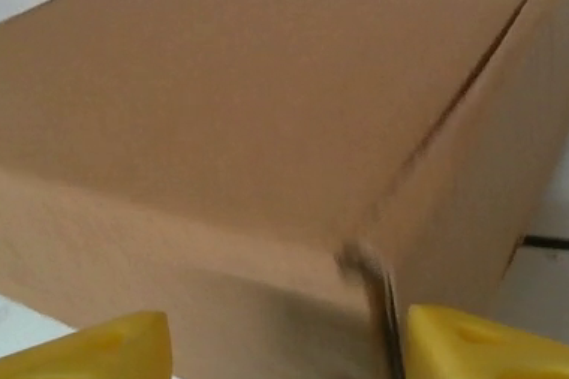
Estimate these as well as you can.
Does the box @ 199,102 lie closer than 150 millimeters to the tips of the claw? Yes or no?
Yes
